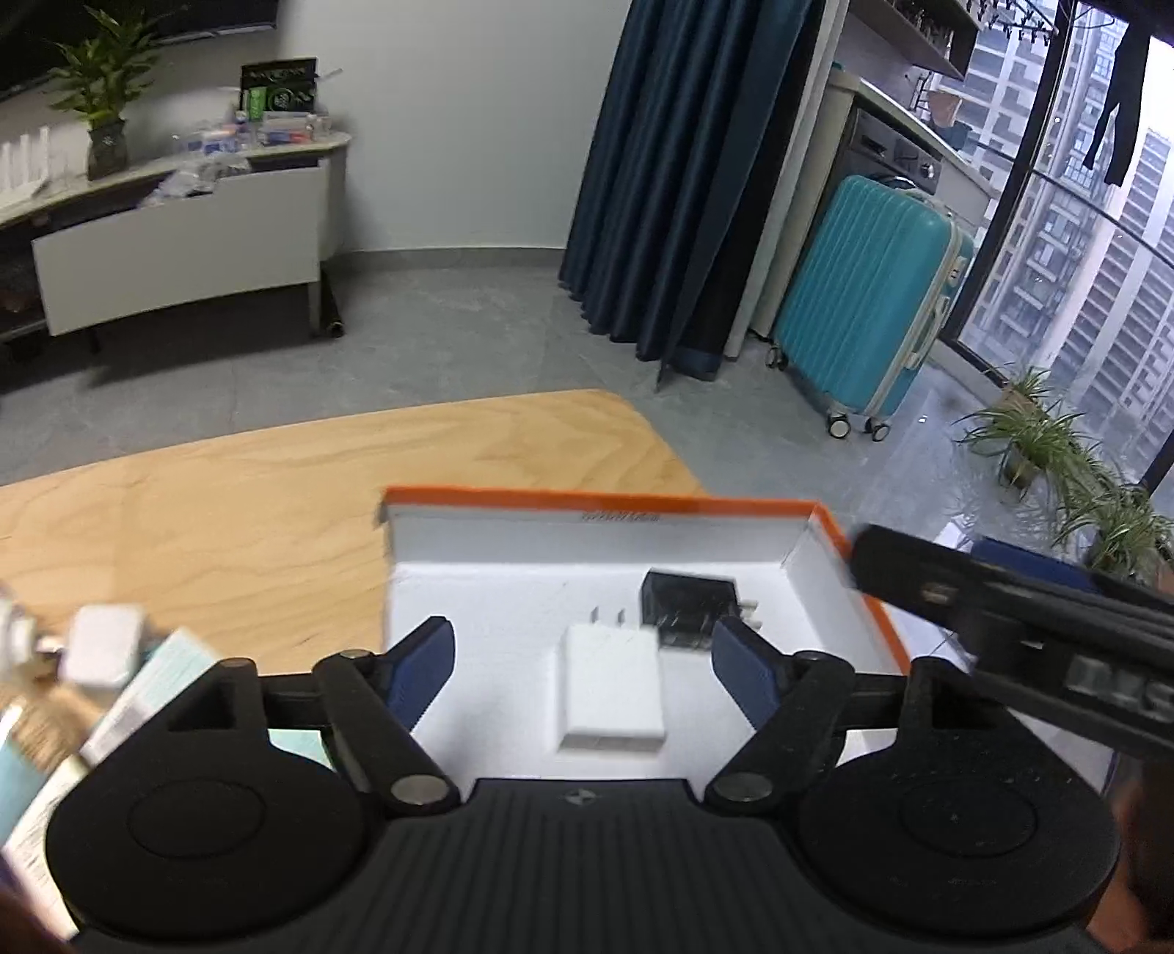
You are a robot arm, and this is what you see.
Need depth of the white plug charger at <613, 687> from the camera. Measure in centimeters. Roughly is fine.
Estimated at 19 centimeters.
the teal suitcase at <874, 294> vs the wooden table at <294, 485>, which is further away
The teal suitcase.
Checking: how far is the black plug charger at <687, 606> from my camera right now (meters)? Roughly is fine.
0.23 meters or so.
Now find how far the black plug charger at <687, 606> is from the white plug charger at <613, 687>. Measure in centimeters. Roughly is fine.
About 6 centimeters apart.
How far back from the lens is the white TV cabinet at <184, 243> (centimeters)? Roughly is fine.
Estimated at 66 centimeters.
